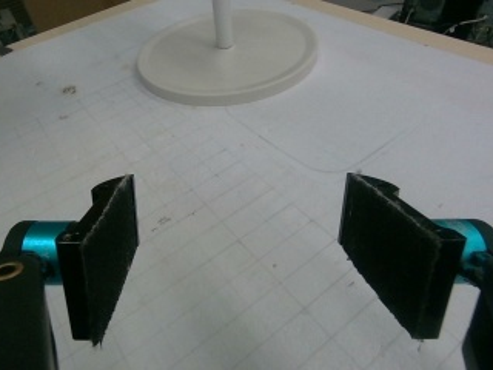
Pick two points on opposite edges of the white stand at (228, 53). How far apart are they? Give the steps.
Real size: about 20.1 cm
Edge pixels: (140, 53), (315, 53)
Apparent size = 315 - 140 = 175 px
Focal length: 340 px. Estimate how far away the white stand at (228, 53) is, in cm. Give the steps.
Depth = focal length * real size / apparent size = 340 * 20.1 / 175 = 39.1 cm
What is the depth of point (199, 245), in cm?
22.2
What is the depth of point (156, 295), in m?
0.202
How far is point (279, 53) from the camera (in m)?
0.361
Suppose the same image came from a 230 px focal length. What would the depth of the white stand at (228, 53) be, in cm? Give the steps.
Depth = focal length * real size / apparent size = 230 * 20.1 / 175 = 26.4 cm
